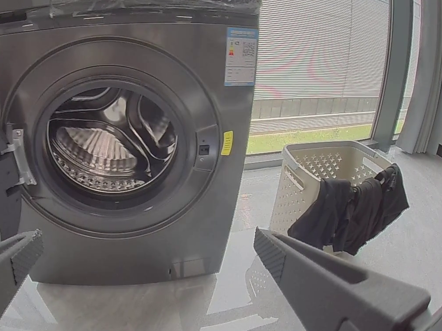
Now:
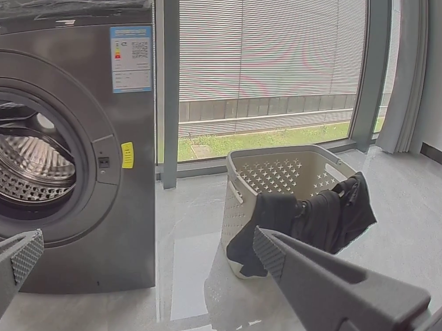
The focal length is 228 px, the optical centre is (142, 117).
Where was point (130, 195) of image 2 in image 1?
[221, 180]
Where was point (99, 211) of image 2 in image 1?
[189, 198]
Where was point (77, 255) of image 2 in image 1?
[158, 243]
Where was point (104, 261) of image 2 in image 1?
[181, 248]
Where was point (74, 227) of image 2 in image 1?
[161, 215]
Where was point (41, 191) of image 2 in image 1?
[116, 182]
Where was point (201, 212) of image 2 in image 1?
[246, 204]
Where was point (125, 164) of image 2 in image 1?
[224, 151]
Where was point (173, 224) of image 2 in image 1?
hidden
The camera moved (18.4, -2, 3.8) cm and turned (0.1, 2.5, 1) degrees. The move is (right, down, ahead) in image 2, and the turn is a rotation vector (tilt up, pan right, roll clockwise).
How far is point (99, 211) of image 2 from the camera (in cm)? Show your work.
In image 1: (189, 198)
Lens distortion: too large to triangulate
Depth ≈ 47.0 cm
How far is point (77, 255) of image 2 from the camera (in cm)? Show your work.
In image 1: (158, 243)
Lens distortion: too large to triangulate
Depth ≈ 50.3 cm
